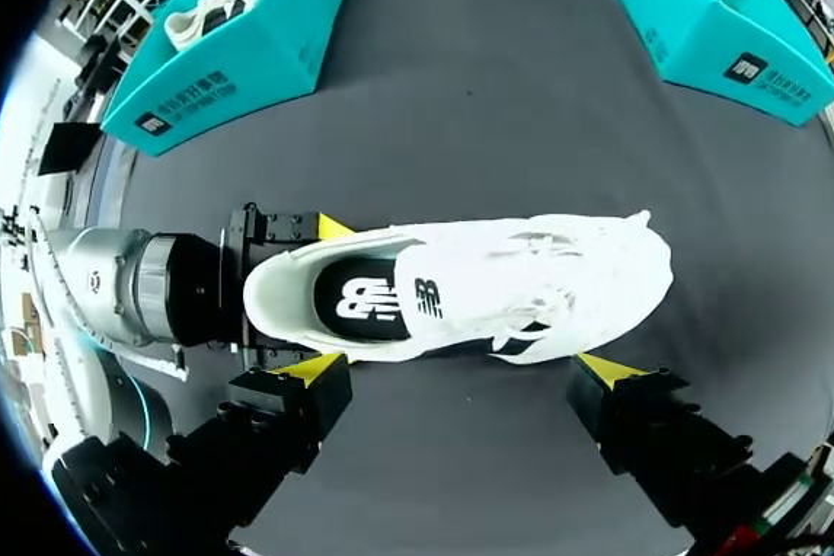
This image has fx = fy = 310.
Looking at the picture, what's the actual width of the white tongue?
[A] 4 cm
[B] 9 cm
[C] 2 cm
[A] 4 cm
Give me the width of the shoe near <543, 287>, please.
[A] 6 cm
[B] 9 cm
[A] 6 cm
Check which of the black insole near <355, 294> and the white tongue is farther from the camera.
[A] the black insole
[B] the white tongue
[A] the black insole
